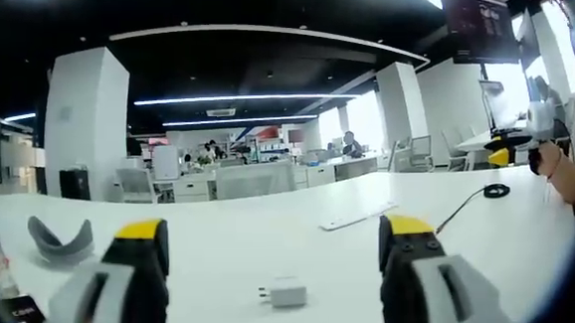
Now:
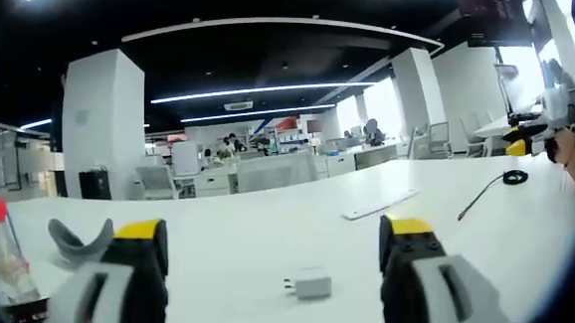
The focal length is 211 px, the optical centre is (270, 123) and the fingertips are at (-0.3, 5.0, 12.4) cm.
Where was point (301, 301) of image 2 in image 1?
[277, 310]
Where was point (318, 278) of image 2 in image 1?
[292, 288]
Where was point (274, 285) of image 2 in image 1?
[248, 294]
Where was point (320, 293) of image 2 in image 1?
[296, 302]
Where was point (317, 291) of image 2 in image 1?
[293, 300]
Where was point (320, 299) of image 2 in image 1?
[296, 308]
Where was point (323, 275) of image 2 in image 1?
[298, 285]
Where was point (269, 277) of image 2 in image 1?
[244, 285]
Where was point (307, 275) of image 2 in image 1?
[282, 285]
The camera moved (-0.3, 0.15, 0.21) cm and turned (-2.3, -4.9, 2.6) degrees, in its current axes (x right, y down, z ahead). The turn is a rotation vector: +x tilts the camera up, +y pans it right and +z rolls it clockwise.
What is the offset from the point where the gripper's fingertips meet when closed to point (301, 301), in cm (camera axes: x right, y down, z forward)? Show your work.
In image 1: (277, 310)
Lens distortion: too large to triangulate
Depth ~ 19.8 cm
Right of the camera ~ 4.2 cm
Down from the camera ~ 23.3 cm
Offset = (right, down, depth) - fingertips = (4.2, 23.3, 19.8) - (-0.3, 5.0, 12.4) = (4.5, 18.3, 7.4) cm
If I closed now, would that point be between the fingertips? no
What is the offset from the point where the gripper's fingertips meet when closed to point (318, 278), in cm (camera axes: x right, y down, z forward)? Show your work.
In image 1: (292, 288)
Lens distortion: too large to triangulate
Depth ~ 20.6 cm
Right of the camera ~ 6.0 cm
Down from the camera ~ 19.5 cm
Offset = (right, down, depth) - fingertips = (6.0, 19.5, 20.6) - (-0.3, 5.0, 12.4) = (6.3, 14.5, 8.2) cm
If I closed now, would that point be between the fingertips? no
